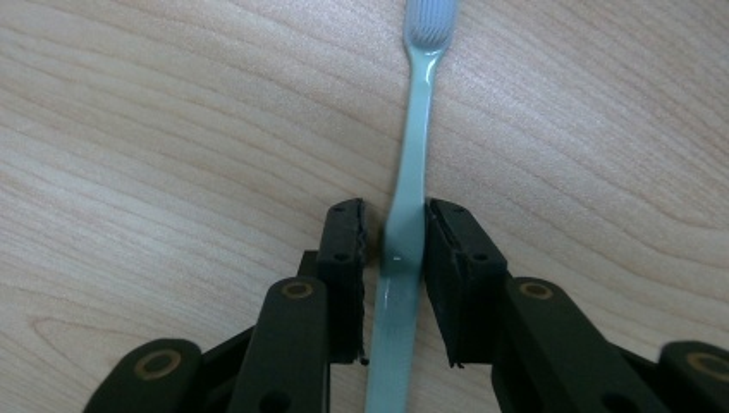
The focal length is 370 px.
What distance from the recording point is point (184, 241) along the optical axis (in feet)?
0.37

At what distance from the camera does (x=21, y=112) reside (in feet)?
0.35

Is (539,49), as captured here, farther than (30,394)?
No

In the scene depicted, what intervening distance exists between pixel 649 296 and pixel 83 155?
0.561 ft

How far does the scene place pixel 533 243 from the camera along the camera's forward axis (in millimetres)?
107

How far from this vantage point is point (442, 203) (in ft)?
0.32

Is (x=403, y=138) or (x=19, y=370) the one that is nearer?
(x=403, y=138)

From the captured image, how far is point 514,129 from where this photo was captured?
0.330 feet

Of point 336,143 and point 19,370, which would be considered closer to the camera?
point 336,143

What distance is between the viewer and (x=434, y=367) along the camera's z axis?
118 mm

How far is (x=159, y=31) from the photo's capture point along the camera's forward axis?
0.10 m

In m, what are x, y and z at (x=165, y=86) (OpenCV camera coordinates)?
(-0.054, -0.033, 0.102)

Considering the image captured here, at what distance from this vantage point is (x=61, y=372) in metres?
0.12

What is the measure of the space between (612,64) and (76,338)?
179 millimetres

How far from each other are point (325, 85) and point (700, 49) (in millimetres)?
96

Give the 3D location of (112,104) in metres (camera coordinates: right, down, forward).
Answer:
(-0.070, -0.029, 0.104)

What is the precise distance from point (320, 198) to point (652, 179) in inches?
3.63

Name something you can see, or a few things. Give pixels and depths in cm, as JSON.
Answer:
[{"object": "pale green toothbrush", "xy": [410, 129], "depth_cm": 10.0}]
